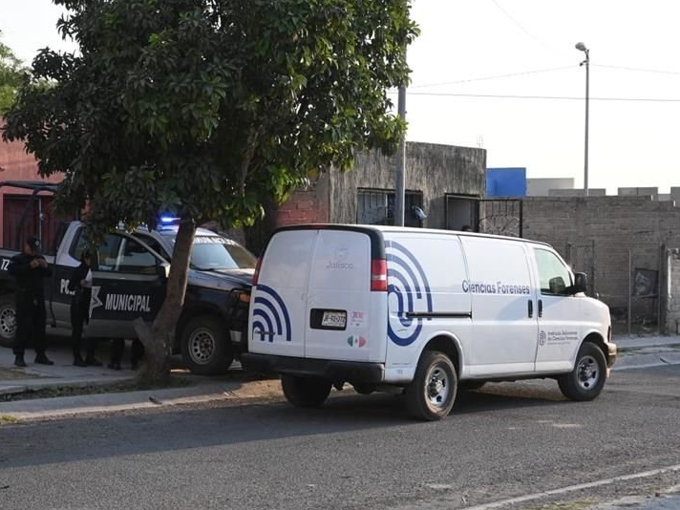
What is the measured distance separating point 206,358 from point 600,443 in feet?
19.7

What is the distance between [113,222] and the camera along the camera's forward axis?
43.3ft

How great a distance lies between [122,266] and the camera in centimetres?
1610

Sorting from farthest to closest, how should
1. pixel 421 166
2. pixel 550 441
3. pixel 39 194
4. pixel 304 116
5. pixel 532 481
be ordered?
pixel 421 166
pixel 39 194
pixel 304 116
pixel 550 441
pixel 532 481

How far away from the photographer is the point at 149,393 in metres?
13.7

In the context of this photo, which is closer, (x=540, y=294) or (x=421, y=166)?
(x=540, y=294)

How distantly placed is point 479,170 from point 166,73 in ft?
47.7

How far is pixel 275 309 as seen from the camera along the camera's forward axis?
1254 centimetres

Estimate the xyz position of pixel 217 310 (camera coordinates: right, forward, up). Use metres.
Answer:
(-1.69, 15.19, -0.77)

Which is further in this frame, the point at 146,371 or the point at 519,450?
the point at 146,371

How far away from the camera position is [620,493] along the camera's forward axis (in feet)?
28.7

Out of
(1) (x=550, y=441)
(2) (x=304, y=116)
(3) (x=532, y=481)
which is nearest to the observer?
(3) (x=532, y=481)

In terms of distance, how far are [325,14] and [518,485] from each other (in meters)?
6.02

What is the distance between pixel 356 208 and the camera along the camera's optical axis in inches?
881

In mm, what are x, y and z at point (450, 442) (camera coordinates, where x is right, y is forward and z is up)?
(1103, 11118, -1879)

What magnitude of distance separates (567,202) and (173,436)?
64.2 ft

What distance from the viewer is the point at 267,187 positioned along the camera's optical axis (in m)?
14.0

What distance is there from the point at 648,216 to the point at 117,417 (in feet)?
64.1

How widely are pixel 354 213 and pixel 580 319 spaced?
326 inches

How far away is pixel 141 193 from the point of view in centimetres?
1260

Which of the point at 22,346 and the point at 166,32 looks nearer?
the point at 166,32

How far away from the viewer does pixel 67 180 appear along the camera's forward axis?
44.5ft

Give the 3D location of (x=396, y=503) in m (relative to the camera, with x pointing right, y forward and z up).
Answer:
(0.42, 8.30, -1.86)
